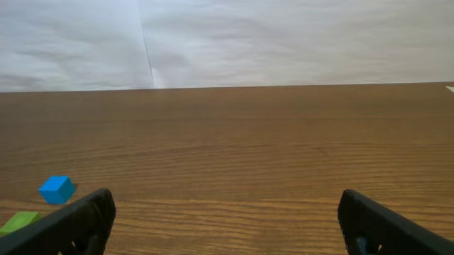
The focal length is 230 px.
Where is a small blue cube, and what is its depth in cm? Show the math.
Position in the image: (57, 190)
Opposite edges: (47, 179), (67, 199)
Size in the image = √((67 − 47)² + (199 − 179)²) = 28 px
True size ≈ 3.9 cm
Distance from the camera = focal length × true size ÷ size in the image = 230 × 3.9 ÷ 28 = 32.0 cm
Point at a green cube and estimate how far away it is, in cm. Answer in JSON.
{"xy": [23, 218], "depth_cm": 26.2}
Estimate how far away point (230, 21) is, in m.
0.541
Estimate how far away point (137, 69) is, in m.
0.618
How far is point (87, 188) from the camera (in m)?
0.339
